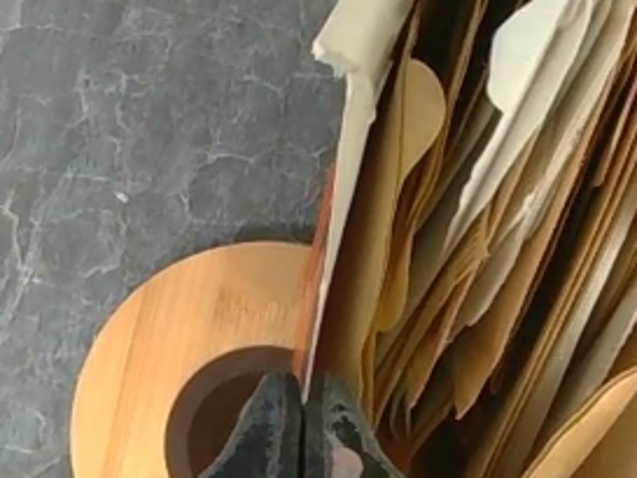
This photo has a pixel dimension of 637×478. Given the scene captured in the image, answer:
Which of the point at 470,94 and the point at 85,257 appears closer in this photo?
the point at 470,94

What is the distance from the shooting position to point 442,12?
0.465 feet

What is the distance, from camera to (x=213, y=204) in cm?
31.5

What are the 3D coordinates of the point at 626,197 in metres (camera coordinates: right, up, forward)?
(0.044, 0.006, 0.146)

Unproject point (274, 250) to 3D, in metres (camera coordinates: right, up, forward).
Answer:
(-0.013, -0.003, 0.287)

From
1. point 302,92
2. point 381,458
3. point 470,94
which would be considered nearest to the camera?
point 381,458

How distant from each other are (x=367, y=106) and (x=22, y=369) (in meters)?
0.225

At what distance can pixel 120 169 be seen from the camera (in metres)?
0.319

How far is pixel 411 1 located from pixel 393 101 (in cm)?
1.4

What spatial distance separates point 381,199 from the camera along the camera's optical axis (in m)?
0.141

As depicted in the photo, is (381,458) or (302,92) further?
(302,92)

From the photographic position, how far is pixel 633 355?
151 mm

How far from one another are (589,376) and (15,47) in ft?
0.772

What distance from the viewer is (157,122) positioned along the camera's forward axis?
316mm

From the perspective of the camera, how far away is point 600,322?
5.95 inches

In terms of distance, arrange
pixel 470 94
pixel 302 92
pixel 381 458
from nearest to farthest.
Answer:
pixel 381 458 → pixel 470 94 → pixel 302 92

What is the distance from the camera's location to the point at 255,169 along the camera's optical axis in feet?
1.023

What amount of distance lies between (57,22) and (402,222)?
0.211m

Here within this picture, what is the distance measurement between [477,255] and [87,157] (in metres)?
0.204

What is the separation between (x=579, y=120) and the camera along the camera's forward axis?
0.456ft

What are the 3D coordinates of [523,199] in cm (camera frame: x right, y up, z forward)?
(2.9, 0.5, 14.2)

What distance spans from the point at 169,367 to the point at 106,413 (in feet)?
0.080

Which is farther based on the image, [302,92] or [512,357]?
[302,92]
